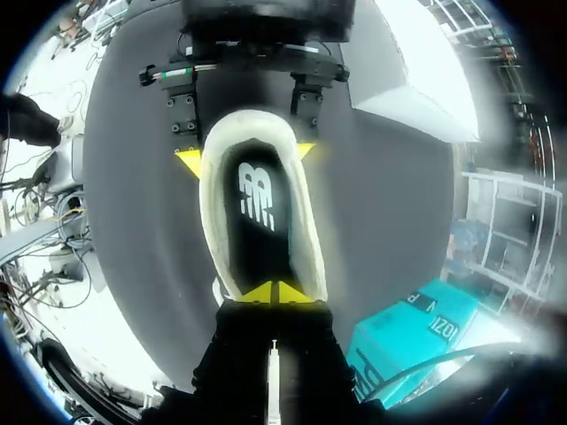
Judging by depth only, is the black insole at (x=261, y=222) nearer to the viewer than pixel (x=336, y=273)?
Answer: yes
